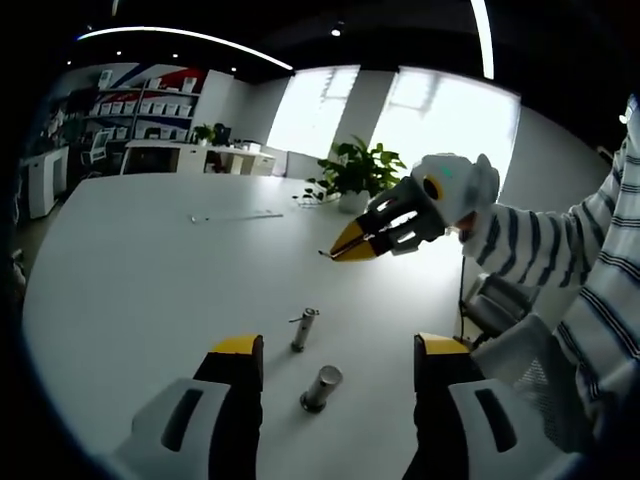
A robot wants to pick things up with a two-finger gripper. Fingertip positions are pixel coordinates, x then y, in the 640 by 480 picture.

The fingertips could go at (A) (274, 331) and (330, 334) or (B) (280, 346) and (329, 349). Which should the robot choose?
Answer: A

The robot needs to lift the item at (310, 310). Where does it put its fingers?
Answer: [[272, 328], [331, 332]]

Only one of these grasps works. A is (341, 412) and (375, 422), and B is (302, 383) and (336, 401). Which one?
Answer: B

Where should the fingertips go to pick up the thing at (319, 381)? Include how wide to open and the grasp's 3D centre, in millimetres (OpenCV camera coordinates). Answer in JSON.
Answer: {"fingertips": [[305, 381], [337, 395]], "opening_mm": 33, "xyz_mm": [-13, 130, 160]}

